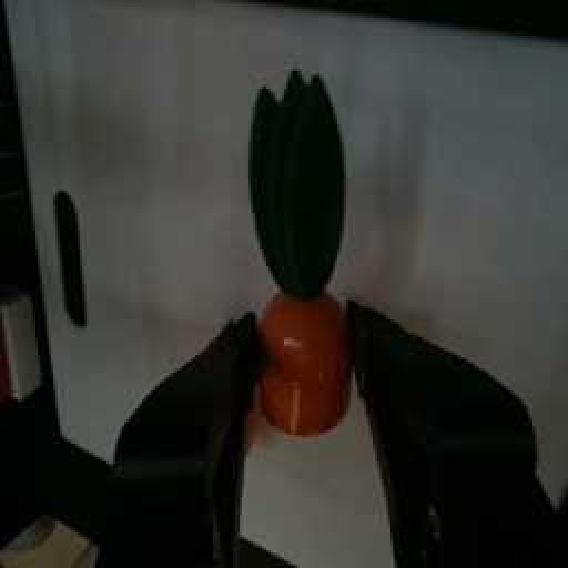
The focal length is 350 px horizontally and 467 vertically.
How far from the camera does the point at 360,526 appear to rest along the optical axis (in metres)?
0.240

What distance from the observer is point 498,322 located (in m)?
0.173

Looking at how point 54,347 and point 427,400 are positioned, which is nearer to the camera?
point 427,400

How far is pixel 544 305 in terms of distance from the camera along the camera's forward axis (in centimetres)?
16.4

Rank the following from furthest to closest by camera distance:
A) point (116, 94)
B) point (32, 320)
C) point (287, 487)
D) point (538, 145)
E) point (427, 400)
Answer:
point (32, 320) > point (287, 487) > point (116, 94) > point (538, 145) > point (427, 400)

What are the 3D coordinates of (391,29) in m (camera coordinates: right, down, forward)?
(0.048, -0.087, 0.154)

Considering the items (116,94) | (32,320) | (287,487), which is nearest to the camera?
(116,94)

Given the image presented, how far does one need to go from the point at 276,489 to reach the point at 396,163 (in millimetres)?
189

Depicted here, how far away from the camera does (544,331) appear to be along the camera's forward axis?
0.168 metres

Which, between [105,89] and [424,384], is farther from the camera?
[105,89]

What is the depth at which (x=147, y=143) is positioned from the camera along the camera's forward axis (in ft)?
0.693

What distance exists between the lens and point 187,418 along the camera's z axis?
0.254 feet

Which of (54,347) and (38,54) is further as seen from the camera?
(54,347)

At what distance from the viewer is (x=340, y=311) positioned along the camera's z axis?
0.436 feet

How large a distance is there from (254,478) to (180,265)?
0.131 meters

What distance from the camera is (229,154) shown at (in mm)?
196

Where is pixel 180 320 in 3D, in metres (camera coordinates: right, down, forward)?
(-0.072, 0.015, 0.243)

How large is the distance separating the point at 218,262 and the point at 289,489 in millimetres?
133

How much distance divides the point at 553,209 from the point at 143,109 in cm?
21.6

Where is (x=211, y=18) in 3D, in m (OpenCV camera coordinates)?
(-0.037, -0.106, 0.179)

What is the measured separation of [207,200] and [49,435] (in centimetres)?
27.1

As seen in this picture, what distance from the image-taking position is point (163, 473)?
0.071 metres

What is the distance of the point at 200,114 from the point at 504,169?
0.507 ft
